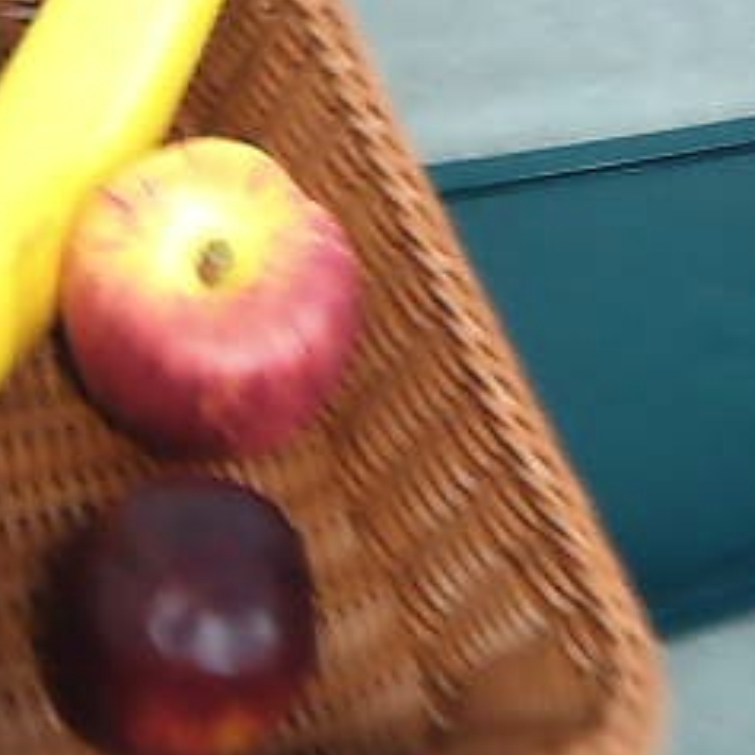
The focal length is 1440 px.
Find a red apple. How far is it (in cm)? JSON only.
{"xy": [205, 278], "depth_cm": 32.2}
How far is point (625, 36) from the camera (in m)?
0.500
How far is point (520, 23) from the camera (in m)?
0.489
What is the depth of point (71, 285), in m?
0.329
